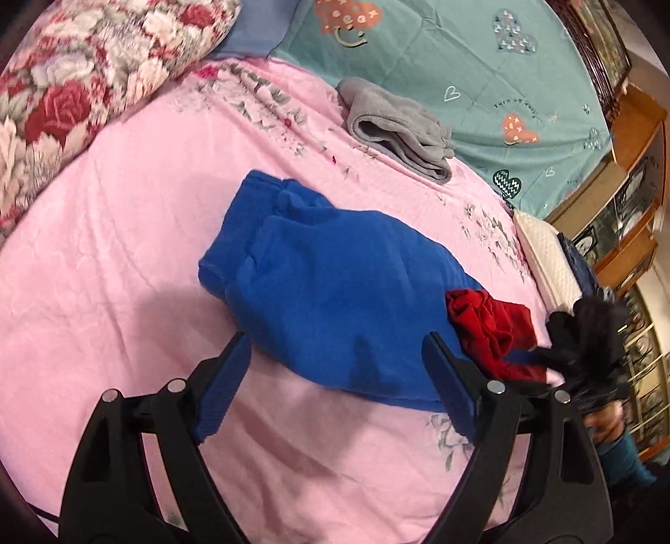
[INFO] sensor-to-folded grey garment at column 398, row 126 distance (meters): 0.35
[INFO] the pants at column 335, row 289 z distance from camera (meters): 0.16
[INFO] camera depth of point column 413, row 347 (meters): 0.18
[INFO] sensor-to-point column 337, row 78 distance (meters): 0.50
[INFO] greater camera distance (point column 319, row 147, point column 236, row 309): point column 319, row 147
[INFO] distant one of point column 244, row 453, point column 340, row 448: point column 340, row 448
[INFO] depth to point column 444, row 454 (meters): 0.15
